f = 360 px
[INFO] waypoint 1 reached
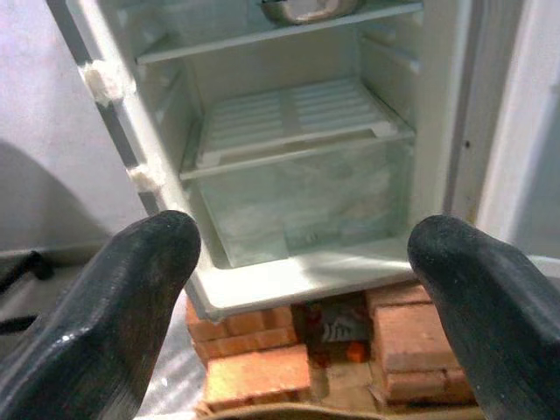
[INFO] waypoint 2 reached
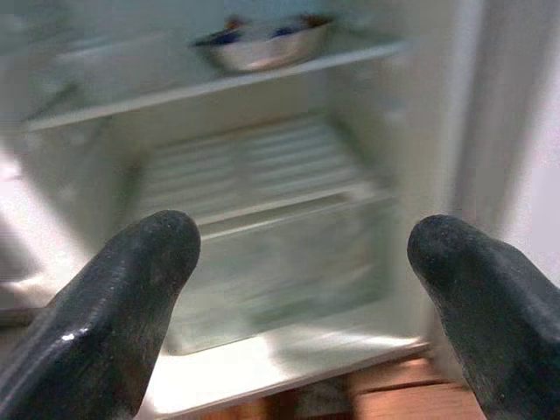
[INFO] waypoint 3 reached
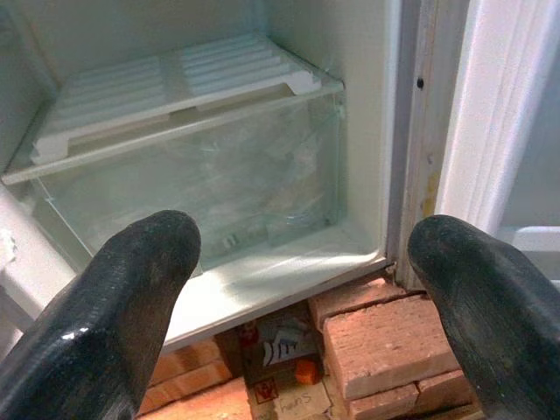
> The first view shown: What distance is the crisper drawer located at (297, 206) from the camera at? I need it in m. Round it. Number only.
0.65
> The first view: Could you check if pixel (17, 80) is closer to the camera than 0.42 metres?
No
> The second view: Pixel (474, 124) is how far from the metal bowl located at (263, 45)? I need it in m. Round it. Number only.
0.21
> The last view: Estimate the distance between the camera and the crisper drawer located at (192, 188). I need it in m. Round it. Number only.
0.45
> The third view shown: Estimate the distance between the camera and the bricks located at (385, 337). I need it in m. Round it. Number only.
0.48
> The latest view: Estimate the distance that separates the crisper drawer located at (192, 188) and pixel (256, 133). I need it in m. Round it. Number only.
0.11
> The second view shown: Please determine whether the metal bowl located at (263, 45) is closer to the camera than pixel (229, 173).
Yes
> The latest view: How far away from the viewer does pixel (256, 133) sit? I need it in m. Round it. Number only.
0.43
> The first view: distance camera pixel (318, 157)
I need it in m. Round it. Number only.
0.59
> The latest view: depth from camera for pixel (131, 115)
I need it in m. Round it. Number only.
0.38
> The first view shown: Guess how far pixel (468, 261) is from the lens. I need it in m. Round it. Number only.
0.08
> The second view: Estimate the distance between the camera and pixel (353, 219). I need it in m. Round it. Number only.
0.50
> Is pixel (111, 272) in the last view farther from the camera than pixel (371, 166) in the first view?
No
